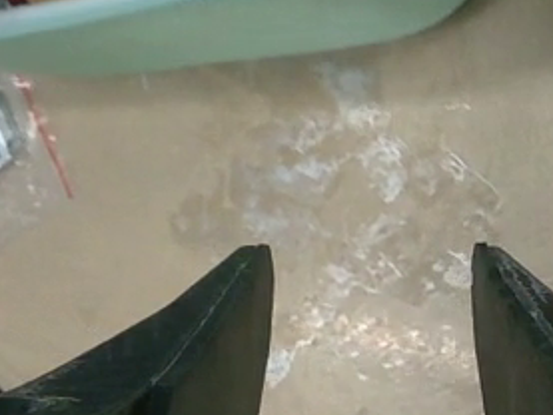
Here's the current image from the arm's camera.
The spot at pixel column 388, row 376 closer than 10 cm to the lens? (yes/no)
Answer:
no
Find the depth of the spot at pixel column 458, row 410.
Answer:
It's 24.4 cm away.
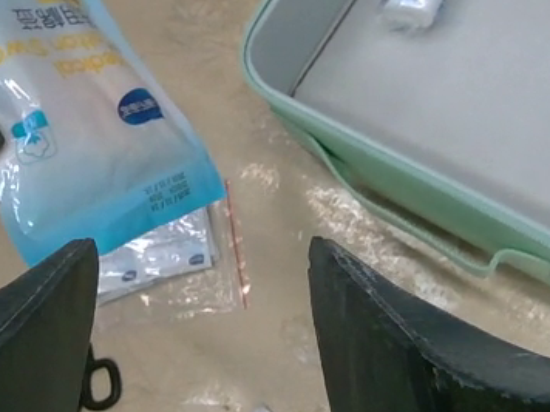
The spot at pixel column 445, row 124 closer than 24 cm to the lens? (yes/no)
Answer:
no
Find the depth of the spot at pixel column 247, row 377.
Answer:
It's 37.2 cm away.
